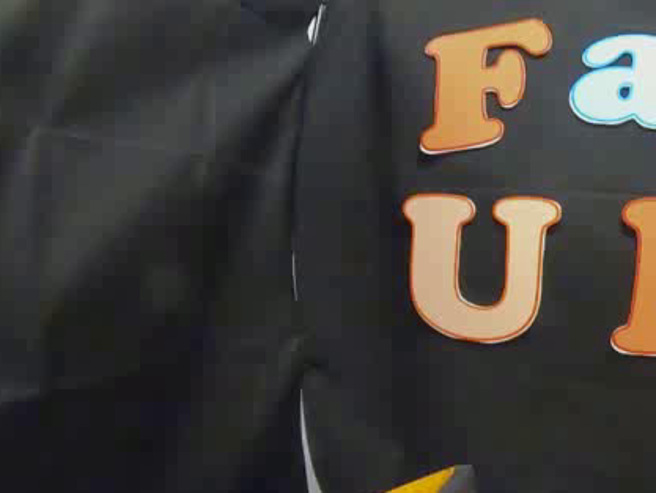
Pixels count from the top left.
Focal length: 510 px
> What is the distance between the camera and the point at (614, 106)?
77.8 centimetres
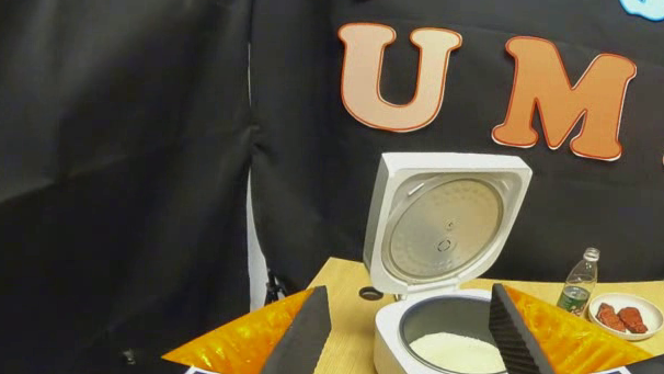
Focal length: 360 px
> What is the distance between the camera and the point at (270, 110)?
97.5 centimetres
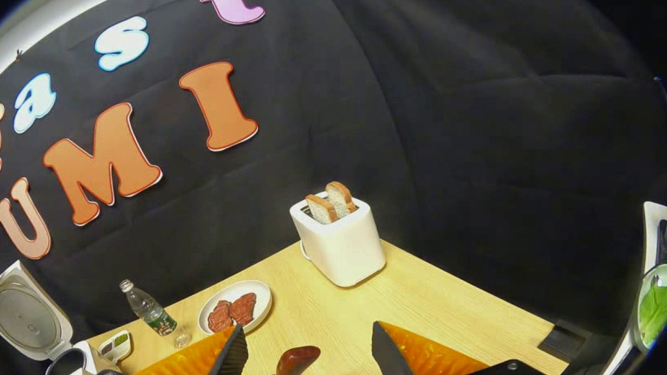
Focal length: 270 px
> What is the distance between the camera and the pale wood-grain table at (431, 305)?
36.2 centimetres
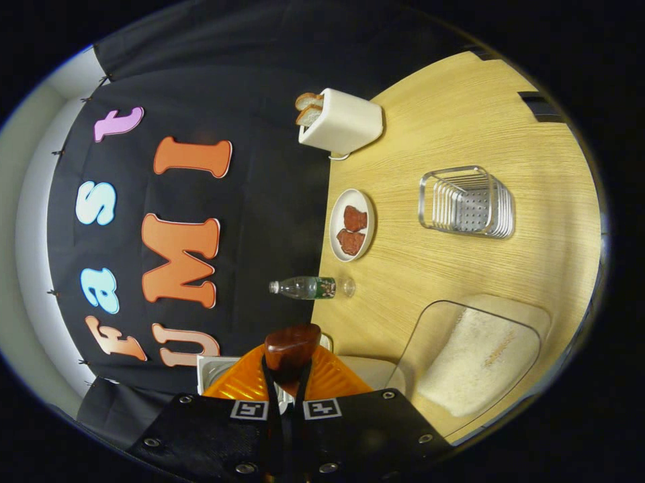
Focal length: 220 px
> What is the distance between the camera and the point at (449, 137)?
29.0 centimetres
